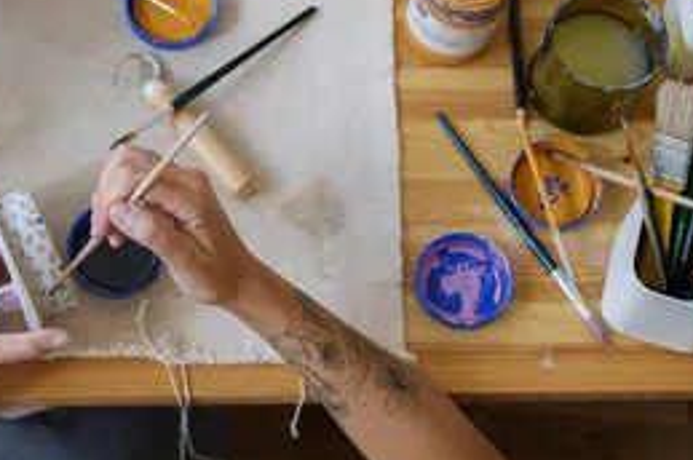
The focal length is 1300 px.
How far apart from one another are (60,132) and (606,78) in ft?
1.38

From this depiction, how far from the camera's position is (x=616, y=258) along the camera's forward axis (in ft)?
3.20

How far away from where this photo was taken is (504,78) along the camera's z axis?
1.04 meters

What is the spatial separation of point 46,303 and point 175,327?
0.10m

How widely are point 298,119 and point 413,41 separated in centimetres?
12

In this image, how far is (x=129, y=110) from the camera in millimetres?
986

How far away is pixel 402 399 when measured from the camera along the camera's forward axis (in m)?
0.95

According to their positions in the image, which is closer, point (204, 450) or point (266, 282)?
point (266, 282)

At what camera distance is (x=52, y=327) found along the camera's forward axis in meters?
0.93

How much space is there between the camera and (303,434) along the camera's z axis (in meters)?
1.51

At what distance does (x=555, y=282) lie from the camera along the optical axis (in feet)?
3.31

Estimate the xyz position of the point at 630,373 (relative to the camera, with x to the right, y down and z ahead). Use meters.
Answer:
(0.21, 0.10, 1.00)

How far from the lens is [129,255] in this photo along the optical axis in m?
0.96

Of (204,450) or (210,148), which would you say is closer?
(210,148)

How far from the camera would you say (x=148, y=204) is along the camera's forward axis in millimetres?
880

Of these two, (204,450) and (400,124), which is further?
(204,450)

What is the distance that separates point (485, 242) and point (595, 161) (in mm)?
109

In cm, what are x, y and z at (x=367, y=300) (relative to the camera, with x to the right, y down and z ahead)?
(2, 5, 99)

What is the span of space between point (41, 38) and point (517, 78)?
1.23 ft

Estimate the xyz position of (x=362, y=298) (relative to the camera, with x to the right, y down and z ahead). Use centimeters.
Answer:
(1, 5, 99)

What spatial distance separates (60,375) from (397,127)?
1.05 ft
